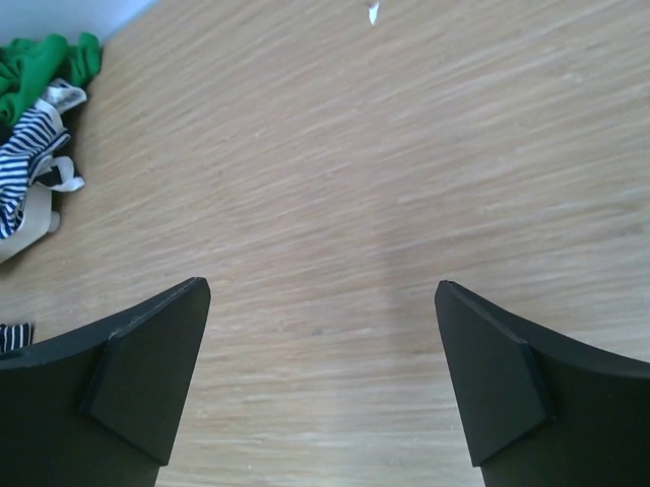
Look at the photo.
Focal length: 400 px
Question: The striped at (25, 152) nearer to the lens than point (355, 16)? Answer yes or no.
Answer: no

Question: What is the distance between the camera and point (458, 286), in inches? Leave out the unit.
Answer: 5.3

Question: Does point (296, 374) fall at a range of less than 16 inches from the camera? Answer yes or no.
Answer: yes

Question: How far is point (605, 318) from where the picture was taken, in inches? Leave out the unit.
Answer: 8.5

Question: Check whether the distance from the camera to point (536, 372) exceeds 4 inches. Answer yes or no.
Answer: no

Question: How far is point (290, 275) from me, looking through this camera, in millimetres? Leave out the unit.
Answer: 328

